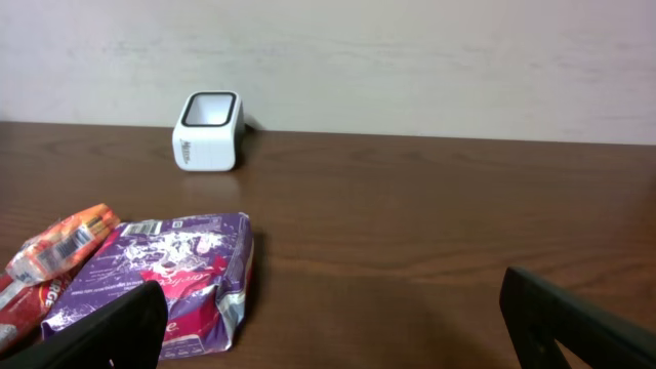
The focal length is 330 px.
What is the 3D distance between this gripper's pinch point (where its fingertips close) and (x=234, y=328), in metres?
0.187

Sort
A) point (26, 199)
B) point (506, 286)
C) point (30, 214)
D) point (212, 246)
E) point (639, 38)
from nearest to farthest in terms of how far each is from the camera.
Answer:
1. point (506, 286)
2. point (212, 246)
3. point (30, 214)
4. point (26, 199)
5. point (639, 38)

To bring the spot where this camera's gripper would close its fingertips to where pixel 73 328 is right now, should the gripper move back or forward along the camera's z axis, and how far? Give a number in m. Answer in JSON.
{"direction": "back", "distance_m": 0.027}

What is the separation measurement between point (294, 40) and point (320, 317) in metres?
0.426

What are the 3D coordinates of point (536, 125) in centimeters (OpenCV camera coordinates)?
(36.1, -9.8, 56.3)

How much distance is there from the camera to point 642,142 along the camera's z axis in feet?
1.837

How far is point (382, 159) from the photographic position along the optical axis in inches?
20.28

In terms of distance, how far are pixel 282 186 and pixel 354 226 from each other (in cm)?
12.5

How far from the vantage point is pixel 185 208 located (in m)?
0.409

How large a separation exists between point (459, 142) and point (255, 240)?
0.390 m

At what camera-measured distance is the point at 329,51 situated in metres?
0.534

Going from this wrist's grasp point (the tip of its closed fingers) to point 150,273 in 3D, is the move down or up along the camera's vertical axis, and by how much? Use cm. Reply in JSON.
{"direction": "down", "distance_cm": 2.9}

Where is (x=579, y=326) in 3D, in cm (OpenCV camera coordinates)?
(5.2, 2.9, 6.7)

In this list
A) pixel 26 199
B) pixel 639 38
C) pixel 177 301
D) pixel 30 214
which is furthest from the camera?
pixel 639 38

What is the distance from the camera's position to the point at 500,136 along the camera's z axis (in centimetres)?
57.8

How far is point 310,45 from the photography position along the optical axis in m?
0.532

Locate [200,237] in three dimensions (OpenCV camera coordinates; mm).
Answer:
(-100, 44, 267)

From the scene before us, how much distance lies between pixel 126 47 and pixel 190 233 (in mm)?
458

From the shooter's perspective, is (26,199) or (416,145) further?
(416,145)

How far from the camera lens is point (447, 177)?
0.469 m

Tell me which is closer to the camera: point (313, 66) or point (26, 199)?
point (26, 199)

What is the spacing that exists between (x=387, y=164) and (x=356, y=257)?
0.675 ft

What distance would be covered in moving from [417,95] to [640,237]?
341 millimetres

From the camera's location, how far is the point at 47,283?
0.274m

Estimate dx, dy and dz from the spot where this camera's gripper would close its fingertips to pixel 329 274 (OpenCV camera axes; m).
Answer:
(0.005, 0.052, 0.222)

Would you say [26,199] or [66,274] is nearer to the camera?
[66,274]

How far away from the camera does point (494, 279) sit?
12.16 inches
